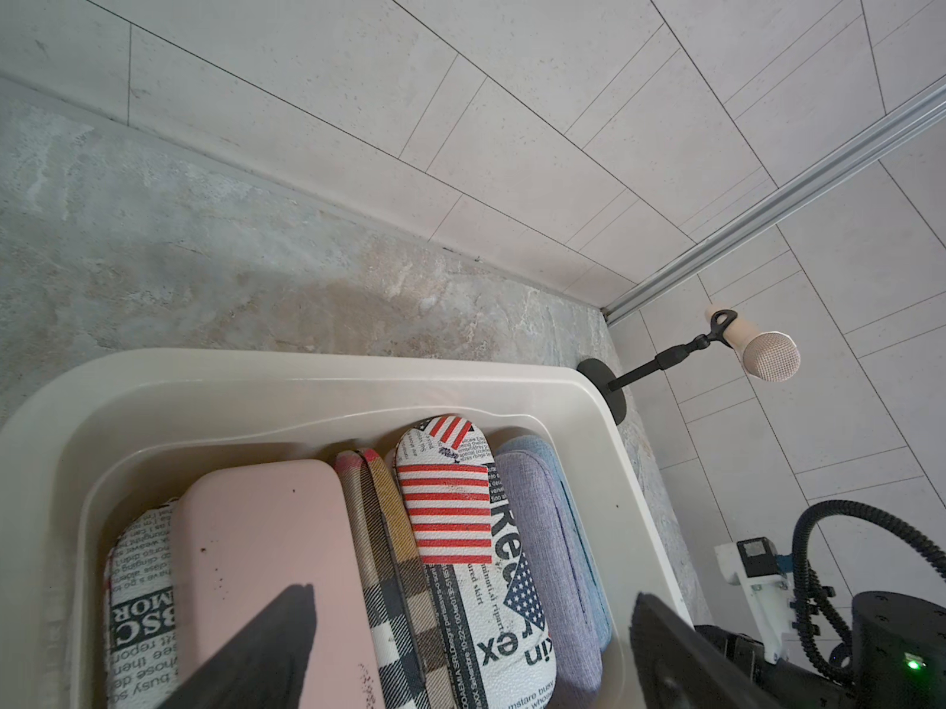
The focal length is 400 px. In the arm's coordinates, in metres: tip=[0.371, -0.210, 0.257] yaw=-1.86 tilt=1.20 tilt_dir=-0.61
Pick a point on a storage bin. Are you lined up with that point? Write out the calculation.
Storage bin: pixel (145, 419)
Going straight down, the gripper lands at: (239, 644)
Offset right in the image ≈ -0.082 m
Offset up in the image ≈ 0.056 m
Image right, in the arm's axes = (cos(yaw), sin(yaw)) = (cos(-1.86), sin(-1.86)) = (-0.285, -0.958)
Image up, in the arm's axes = (-sin(yaw), cos(yaw)) = (0.958, -0.285)
Move = offset right × image right + offset up × image up = -0.082 × (-0.285, -0.958) + 0.056 × (0.958, -0.285) = (0.077, 0.063) m
New position = tip + move = (0.371, -0.210) + (0.077, 0.063) = (0.448, -0.147) m
Length of the move = √(0.077² + 0.063²) = 0.099 m
Lined up (within 0.02 m)? 0.099 ≥ 0.02, so no
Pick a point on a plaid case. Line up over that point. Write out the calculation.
Plaid case: pixel (397, 658)
Going straight down, the gripper lands at: (239, 644)
Offset right in the image ≈ 0.042 m
Offset up in the image ≈ -0.008 m
Image right, in the arm's axes = (cos(yaw), sin(yaw)) = (cos(-1.86), sin(-1.86)) = (-0.285, -0.958)
Image up, in the arm's axes = (-sin(yaw), cos(yaw)) = (0.958, -0.285)
Move = offset right × image right + offset up × image up = 0.042 × (-0.285, -0.958) + (-0.008) × (0.958, -0.285) = (-0.020, -0.038) m
New position = tip + move = (0.371, -0.210) + (-0.020, -0.038) = (0.351, -0.248) m
Length of the move = √((-0.020)² + (-0.038)²) = 0.043 m
Lined up already (within 0.02 m)? 0.043 ≥ 0.02, so no
